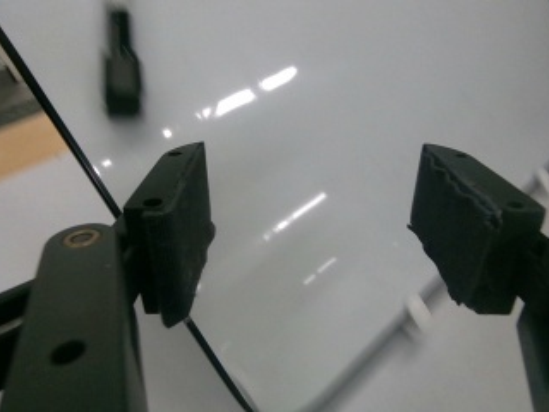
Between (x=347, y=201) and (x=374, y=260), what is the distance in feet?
0.129

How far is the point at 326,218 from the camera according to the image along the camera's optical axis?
0.206 metres

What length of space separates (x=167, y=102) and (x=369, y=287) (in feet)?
0.486

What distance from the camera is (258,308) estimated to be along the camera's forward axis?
187mm

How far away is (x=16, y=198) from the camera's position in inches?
12.66

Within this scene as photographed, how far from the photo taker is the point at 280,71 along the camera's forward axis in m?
0.198

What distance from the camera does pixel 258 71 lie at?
19.3 centimetres

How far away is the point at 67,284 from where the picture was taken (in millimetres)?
66

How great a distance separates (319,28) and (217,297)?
0.158 m

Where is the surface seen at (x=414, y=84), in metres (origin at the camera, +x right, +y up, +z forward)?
(0.092, 0.079, 0.240)

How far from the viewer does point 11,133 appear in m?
0.397

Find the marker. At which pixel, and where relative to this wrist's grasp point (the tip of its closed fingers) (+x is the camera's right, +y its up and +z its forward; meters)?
(120, 66), offset (-0.073, 0.054, 0.051)

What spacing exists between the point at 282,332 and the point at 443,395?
12.0 cm

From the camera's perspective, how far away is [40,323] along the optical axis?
2.29 inches

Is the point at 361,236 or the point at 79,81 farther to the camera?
the point at 361,236

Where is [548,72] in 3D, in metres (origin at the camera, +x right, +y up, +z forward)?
(0.236, 0.115, 0.309)

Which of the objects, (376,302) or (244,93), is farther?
(376,302)
